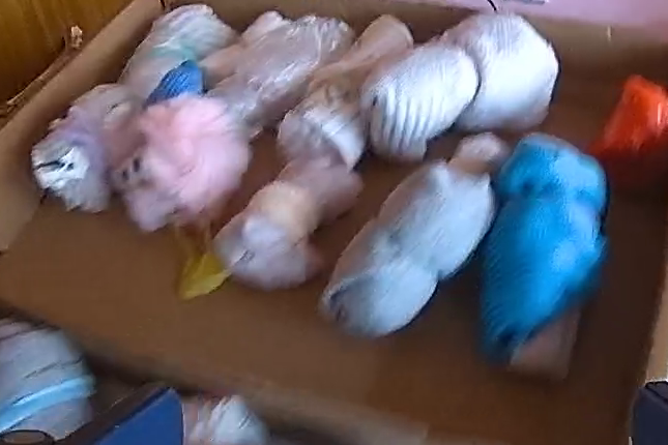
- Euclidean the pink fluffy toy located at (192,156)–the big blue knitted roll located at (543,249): 0.161 meters.
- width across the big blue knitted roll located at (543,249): 0.043 meters.
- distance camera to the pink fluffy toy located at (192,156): 0.331 meters.
